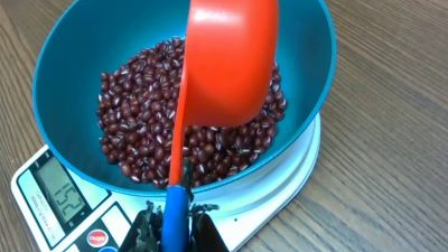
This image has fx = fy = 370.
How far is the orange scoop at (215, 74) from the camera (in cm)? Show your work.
Actual size: about 2.9 cm
Edge pixels: (183, 70), (269, 81)
Size in pixels = sqrt((269 - 183)^2 + (81 - 70)^2) = 87 px
Distance = focal length * actual size / size in pixels = 370 * 2.9 / 87 = 12.3 cm
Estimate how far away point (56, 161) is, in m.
0.275
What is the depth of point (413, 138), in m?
0.248
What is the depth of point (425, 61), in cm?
27.6
